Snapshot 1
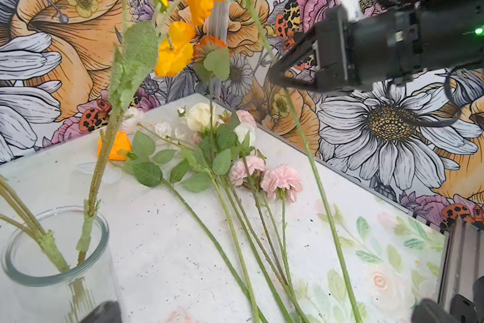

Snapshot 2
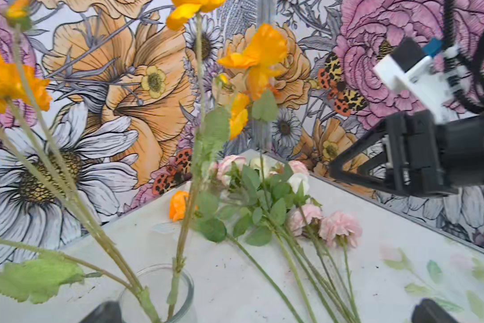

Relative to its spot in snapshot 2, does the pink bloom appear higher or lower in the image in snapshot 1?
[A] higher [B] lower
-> A
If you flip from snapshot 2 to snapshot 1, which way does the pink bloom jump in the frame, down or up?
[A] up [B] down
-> A
